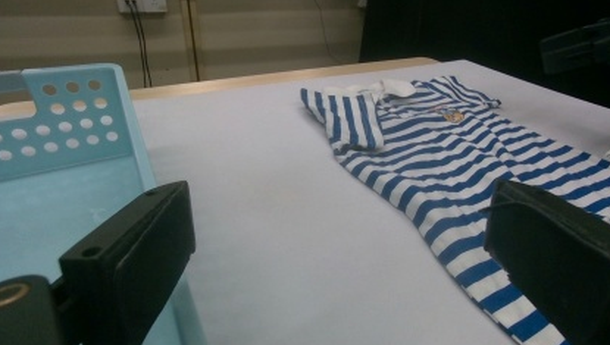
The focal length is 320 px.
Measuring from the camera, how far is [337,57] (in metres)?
1.769

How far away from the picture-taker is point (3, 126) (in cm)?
24.5

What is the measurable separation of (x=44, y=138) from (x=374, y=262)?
0.914 feet

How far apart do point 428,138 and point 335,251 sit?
210 millimetres

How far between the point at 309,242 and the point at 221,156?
136 mm

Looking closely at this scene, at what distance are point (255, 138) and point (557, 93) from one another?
20.49 inches

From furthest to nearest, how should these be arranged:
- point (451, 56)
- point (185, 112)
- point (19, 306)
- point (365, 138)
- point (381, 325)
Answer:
point (451, 56) > point (185, 112) > point (365, 138) > point (381, 325) > point (19, 306)

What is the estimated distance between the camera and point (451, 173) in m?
0.309

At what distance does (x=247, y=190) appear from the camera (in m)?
0.273

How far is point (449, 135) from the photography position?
36.8cm

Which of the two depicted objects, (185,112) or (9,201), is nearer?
(9,201)

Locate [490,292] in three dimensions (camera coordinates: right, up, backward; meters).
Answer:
(0.116, -0.075, -0.197)

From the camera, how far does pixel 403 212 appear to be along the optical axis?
26.2cm

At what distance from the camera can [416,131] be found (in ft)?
1.228

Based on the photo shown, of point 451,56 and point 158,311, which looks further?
point 451,56

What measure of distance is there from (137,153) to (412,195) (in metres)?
0.196

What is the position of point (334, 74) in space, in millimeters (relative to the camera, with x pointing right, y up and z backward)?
(55, 185, -599)

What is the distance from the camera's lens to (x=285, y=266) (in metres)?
0.211

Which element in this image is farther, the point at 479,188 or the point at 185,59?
the point at 185,59

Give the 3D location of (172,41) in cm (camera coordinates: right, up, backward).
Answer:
(-55.3, 54.7, -133.2)

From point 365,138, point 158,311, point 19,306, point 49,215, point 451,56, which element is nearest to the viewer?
point 19,306

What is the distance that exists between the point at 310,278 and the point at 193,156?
0.174 metres

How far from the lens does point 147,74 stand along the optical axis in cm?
133.1
